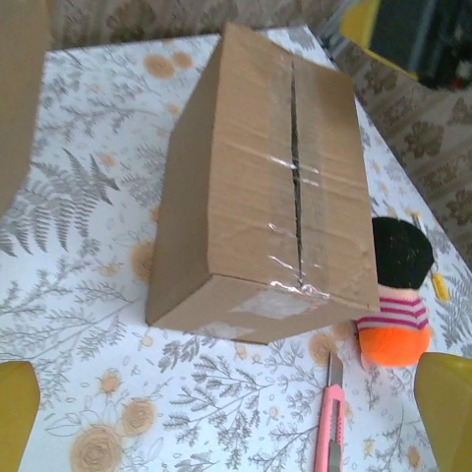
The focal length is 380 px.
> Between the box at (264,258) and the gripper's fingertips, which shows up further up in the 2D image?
In the 2D image, the box at (264,258) appears further up.
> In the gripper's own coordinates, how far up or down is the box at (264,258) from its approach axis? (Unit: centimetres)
Move the gripper 5 cm down.
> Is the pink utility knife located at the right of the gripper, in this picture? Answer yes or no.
yes
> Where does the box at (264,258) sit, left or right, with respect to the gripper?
Hmm, right.
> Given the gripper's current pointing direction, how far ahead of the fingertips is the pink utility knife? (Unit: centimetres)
It's 18 cm.
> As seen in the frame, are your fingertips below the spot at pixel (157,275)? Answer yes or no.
Yes.
